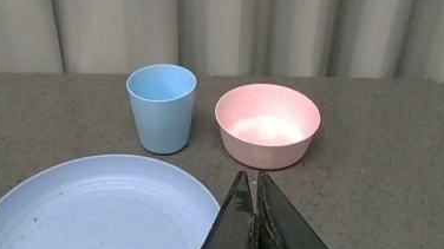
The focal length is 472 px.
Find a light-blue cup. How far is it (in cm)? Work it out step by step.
Pixel: (162, 109)
Endpoints: (132, 110), (193, 110)
Apparent span = 193 − 132 = 61 px
Actual span ≈ 6.5 cm
Distance from the camera = focal length × actual span ÷ apparent span = 472 × 6.5 ÷ 61 = 50.3 cm
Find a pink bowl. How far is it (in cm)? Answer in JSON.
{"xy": [268, 125], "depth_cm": 58.2}
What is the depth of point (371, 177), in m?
0.51
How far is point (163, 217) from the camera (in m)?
0.45
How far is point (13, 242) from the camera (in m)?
0.42
